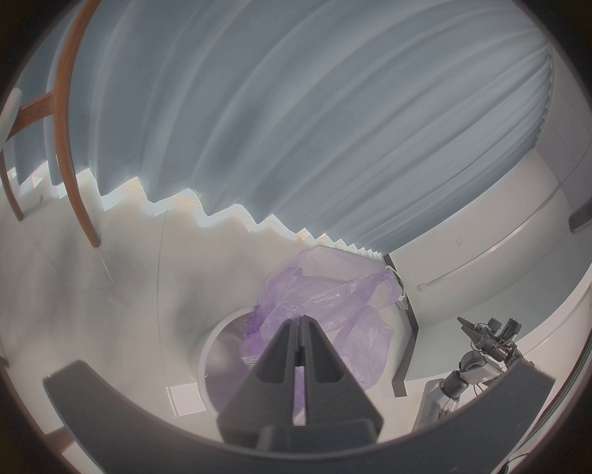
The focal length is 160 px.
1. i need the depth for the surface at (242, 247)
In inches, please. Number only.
22.8
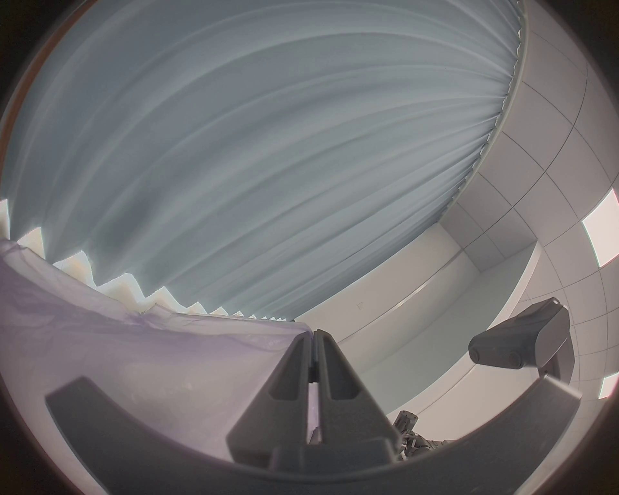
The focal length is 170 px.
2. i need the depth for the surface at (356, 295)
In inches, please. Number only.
80.4
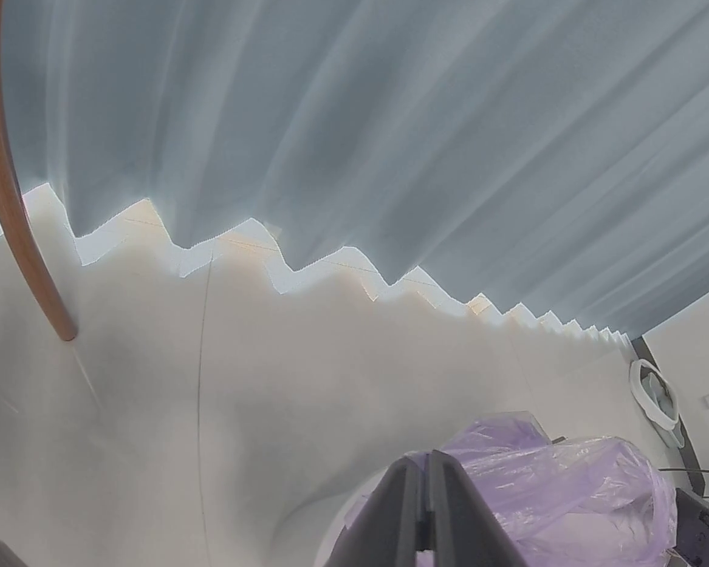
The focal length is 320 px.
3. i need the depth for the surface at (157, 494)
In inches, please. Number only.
11.6
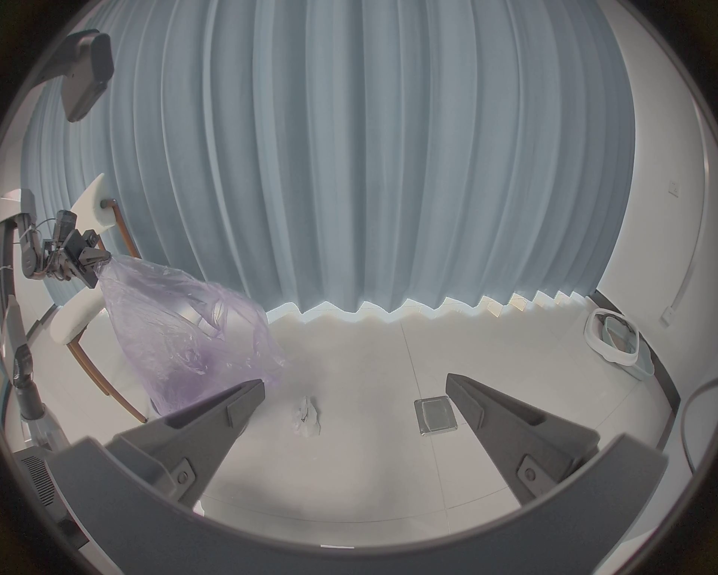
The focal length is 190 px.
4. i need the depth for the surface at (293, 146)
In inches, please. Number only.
19.2
